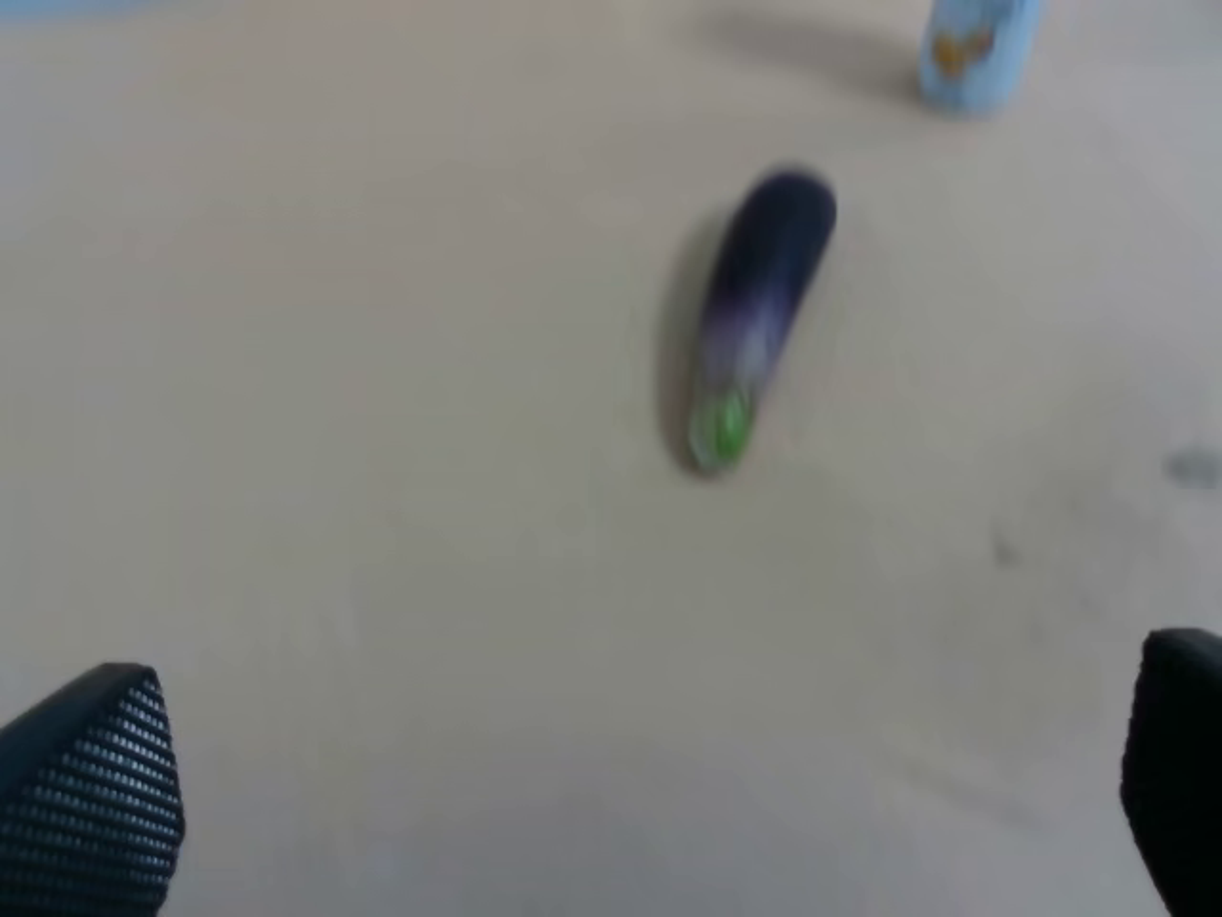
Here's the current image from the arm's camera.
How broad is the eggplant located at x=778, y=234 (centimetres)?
3.4 centimetres
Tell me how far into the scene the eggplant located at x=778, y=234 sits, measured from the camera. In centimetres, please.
45.3 centimetres
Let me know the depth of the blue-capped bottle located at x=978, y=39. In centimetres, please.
50.4 centimetres
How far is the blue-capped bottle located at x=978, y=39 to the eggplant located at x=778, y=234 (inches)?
5.5 inches
